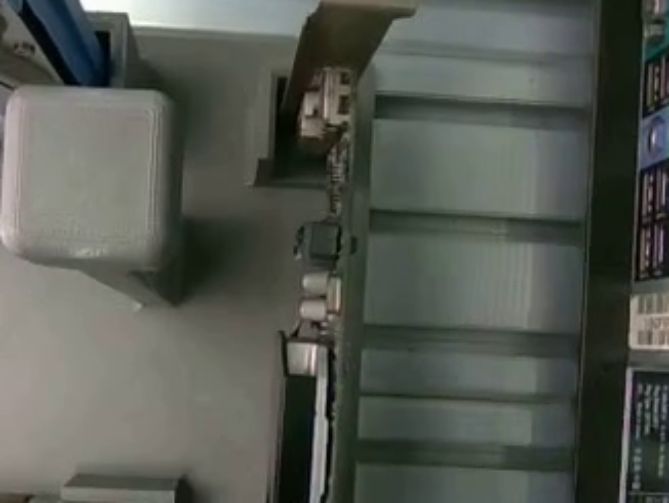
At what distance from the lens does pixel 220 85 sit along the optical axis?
0.280m

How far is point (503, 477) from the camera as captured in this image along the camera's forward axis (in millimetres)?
281

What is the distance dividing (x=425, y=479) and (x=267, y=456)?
5.6 centimetres

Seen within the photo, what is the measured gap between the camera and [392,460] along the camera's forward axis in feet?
0.911

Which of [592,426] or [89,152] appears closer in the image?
[89,152]

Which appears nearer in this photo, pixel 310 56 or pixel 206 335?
pixel 310 56

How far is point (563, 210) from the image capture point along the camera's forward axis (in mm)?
292

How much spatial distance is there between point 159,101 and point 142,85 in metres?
0.134

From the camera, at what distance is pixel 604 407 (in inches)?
10.66

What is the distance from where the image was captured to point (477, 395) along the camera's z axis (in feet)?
0.928

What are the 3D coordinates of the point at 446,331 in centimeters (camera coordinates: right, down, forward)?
(3.8, 2.8, 28.4)

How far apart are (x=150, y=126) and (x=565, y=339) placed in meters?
0.195

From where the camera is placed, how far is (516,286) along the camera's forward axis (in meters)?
0.288

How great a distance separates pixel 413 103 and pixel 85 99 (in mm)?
174

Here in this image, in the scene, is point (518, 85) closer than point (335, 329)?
No

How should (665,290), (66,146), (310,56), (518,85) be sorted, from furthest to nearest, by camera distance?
(518,85)
(665,290)
(310,56)
(66,146)

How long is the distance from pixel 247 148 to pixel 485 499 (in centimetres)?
14.6

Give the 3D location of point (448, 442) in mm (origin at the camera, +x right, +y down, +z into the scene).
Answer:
(39, 67, 280)

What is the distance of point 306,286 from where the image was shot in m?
0.207

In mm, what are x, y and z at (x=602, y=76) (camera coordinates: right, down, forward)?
(87, -56, 281)

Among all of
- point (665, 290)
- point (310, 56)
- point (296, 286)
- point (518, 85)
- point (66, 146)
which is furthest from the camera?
point (518, 85)

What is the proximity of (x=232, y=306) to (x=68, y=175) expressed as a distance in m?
0.144

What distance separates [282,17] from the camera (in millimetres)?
290
